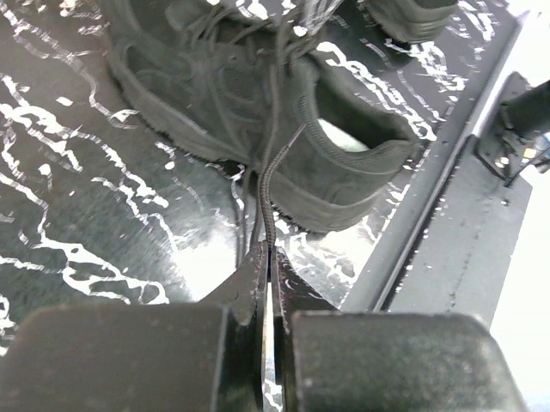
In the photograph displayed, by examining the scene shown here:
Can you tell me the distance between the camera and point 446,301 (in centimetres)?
34.8

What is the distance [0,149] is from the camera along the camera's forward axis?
0.241 m

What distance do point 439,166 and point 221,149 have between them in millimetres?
277

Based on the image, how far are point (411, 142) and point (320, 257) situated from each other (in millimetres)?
133

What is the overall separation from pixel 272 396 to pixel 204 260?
12.1cm

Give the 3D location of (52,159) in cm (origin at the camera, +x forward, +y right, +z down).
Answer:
(25.2, -16.9, -3.8)

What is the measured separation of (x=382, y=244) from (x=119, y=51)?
29.2 cm

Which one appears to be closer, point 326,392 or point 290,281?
point 326,392

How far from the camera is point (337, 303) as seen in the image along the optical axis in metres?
0.307

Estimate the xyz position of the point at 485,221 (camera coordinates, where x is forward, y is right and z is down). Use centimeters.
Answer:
(40.1, 25.3, 1.4)

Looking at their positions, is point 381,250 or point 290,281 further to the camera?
point 381,250

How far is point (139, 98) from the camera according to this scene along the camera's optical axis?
0.880 feet

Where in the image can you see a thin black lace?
(268, 218)

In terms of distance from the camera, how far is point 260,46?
229 mm

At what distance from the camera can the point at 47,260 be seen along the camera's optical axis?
0.233m

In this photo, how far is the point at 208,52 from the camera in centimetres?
23.5

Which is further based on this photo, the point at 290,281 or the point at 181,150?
the point at 181,150

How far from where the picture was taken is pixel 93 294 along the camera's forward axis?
0.781ft
